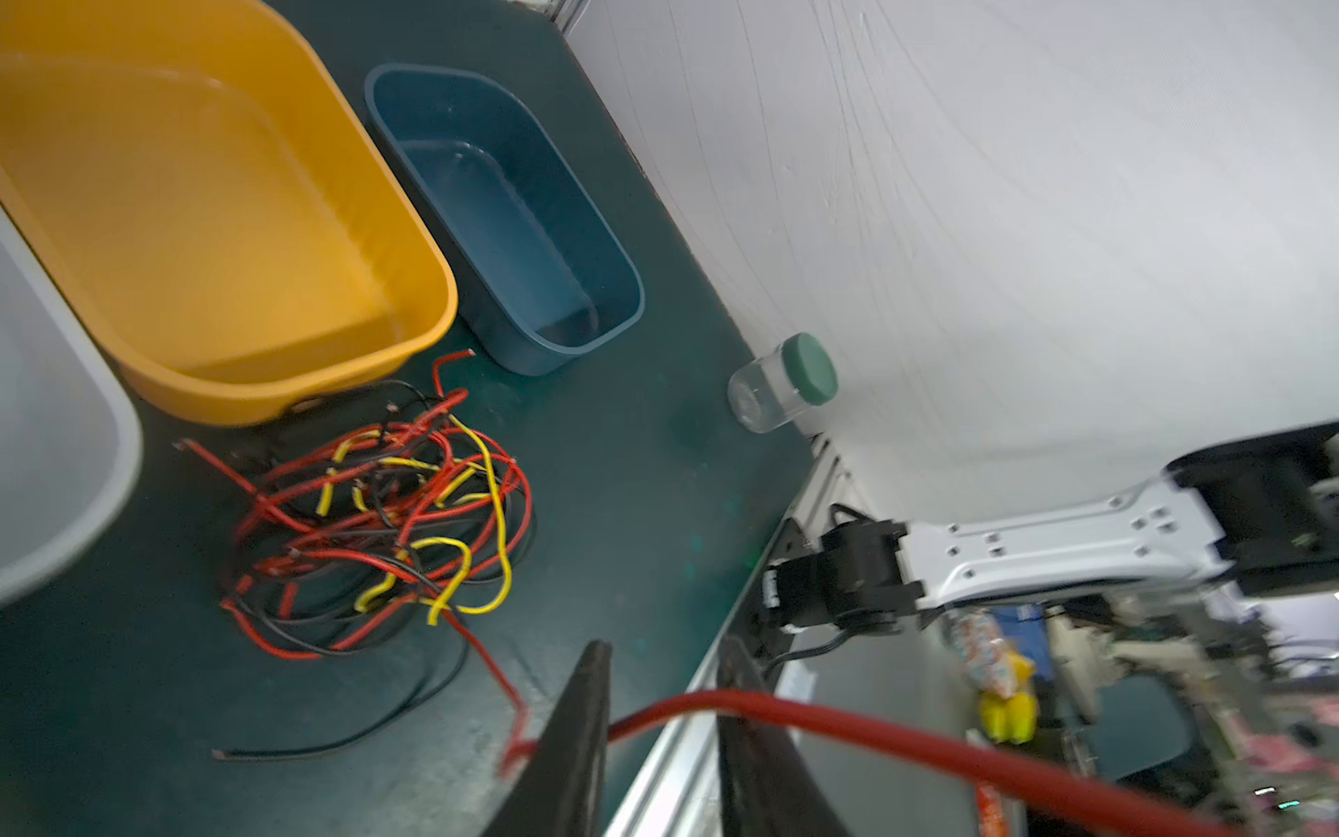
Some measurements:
Grasp planning: width of the jar? Roughly is fine. Don't use digits.
Answer:
Eight centimetres.
The jar, length end to end? Roughly is fine. Don't use digits.
Answer:
Thirteen centimetres.
What's the straight distance from the blue tub at (546, 274) over to the yellow tub at (202, 196)? Roughly is fine. Don't use digits.
Answer:
Twenty-four centimetres.
Depth estimate for the yellow tub at (202, 196), please. Roughly is fine. Don't use digits.
Answer:
Twenty-eight centimetres.
From the camera's point of view, which is nearer: the jar or the blue tub at (546, 274)?
Answer:
The blue tub.
